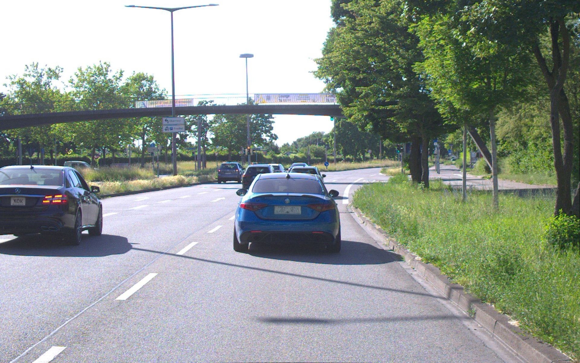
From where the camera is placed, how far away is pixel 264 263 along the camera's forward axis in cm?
1655

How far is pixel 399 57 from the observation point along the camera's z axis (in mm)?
43882

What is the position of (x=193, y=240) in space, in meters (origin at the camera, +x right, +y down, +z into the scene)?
(-1.88, 1.24, 20.56)

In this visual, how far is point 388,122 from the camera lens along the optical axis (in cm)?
5012

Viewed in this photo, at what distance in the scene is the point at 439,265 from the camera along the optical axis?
1481cm

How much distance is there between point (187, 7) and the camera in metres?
69.6

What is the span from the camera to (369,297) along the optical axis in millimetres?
12369

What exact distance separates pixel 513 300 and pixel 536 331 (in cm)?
125

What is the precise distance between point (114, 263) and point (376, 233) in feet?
29.2

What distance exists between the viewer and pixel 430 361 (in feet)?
27.3

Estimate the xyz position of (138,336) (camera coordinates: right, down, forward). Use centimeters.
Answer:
(-135, 142, 930)

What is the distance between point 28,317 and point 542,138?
5157 centimetres

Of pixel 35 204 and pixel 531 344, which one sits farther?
pixel 35 204

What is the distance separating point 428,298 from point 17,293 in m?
4.85

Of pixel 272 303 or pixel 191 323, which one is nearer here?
pixel 191 323

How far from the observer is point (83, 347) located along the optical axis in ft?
28.8

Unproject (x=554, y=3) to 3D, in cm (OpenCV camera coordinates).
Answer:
(315, -204, 1224)

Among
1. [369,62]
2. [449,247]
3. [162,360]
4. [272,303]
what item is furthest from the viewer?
[369,62]

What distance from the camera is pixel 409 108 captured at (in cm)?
4470

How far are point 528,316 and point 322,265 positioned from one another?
25.3 feet

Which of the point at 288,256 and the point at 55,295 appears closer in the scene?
the point at 55,295

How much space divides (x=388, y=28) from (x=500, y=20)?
31747 mm

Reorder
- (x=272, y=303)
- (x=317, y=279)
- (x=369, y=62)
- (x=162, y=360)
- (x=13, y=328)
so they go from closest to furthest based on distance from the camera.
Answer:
1. (x=162, y=360)
2. (x=13, y=328)
3. (x=272, y=303)
4. (x=317, y=279)
5. (x=369, y=62)
